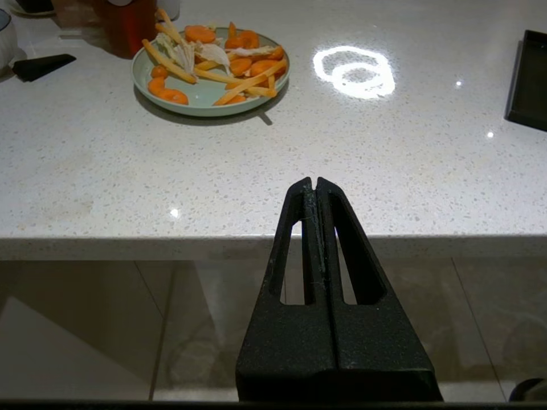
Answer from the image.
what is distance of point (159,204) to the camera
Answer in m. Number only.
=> 0.348
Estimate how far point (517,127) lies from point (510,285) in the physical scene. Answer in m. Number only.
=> 1.047
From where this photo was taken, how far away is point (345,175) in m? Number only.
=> 0.379
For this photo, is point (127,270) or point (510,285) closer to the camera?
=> point (127,270)
